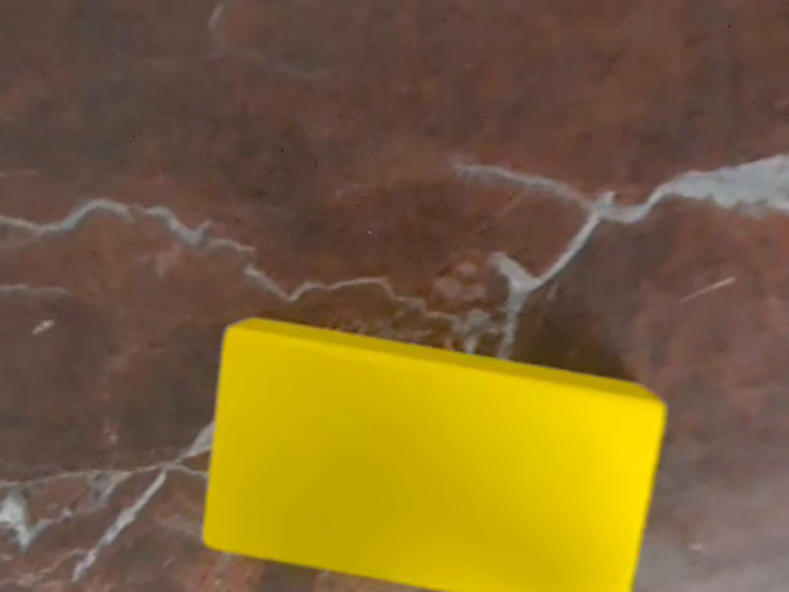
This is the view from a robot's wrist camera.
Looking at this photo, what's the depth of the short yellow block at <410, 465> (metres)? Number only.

0.112

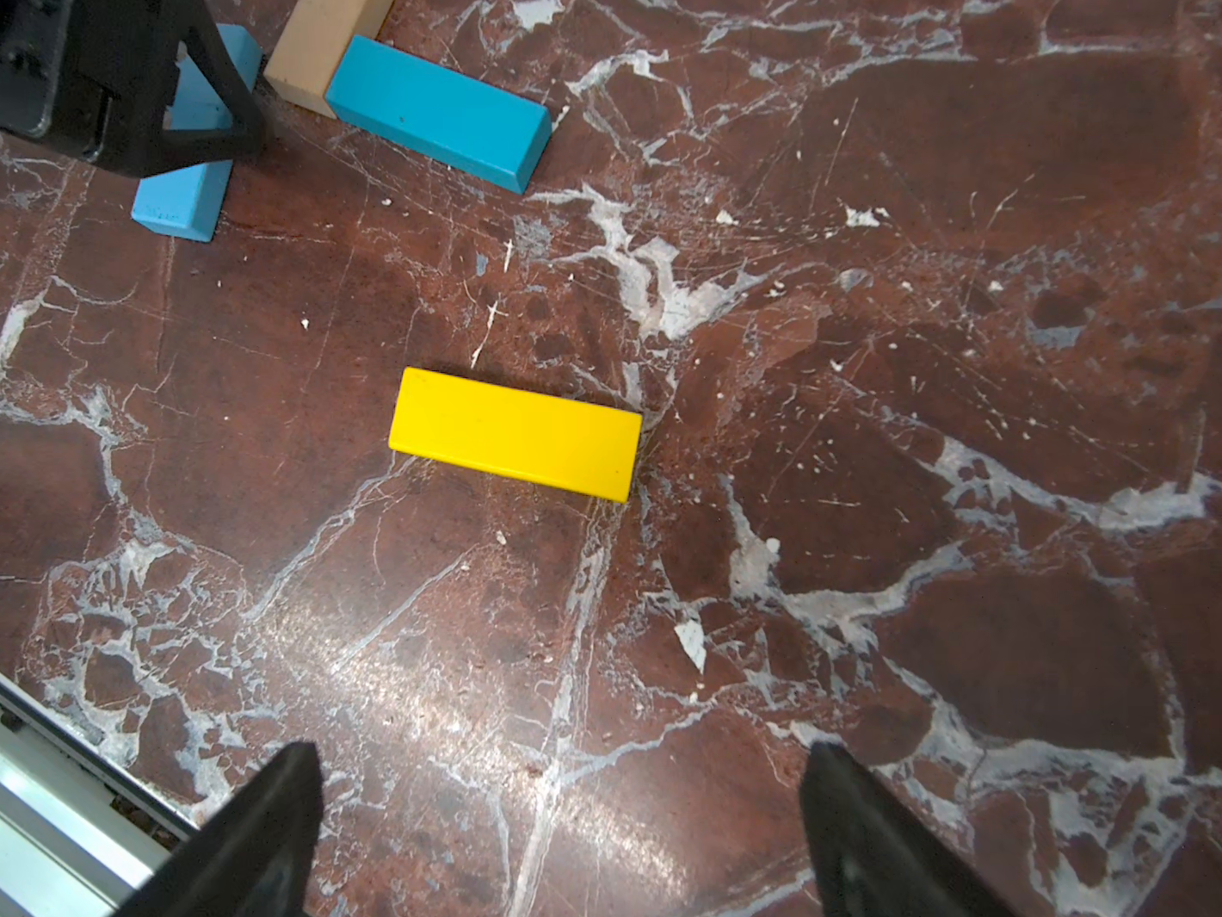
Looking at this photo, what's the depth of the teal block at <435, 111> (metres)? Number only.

0.232

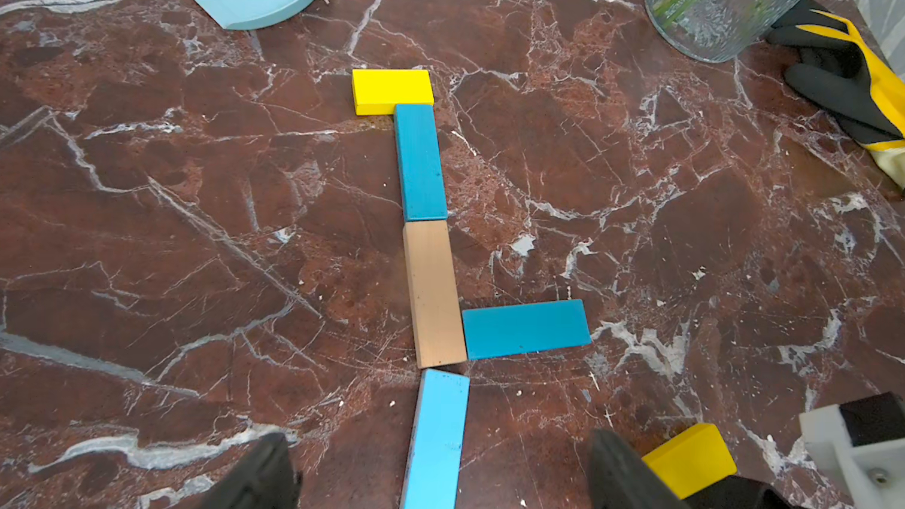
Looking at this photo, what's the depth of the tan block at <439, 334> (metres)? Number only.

0.256

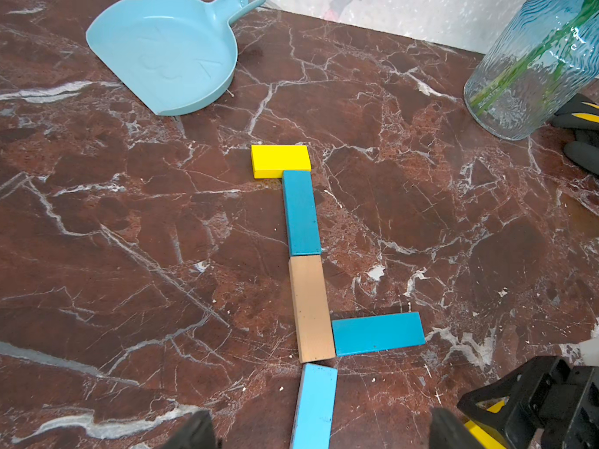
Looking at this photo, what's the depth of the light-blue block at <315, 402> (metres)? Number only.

0.238

